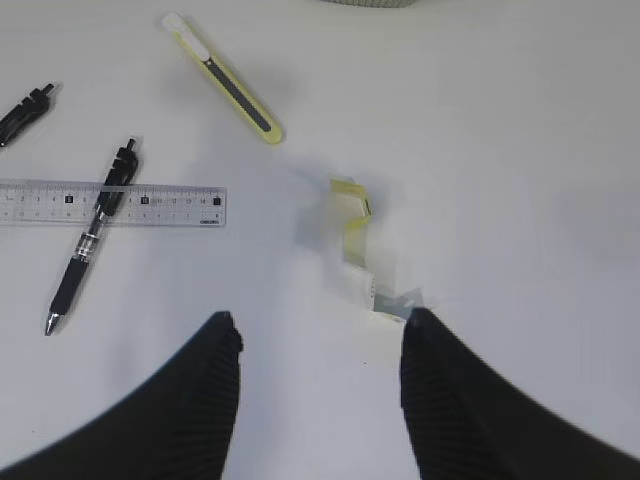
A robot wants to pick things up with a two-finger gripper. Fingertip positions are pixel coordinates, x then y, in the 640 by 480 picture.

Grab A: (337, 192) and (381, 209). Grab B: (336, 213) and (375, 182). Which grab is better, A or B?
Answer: B

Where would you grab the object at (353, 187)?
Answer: [[336, 211], [371, 186]]

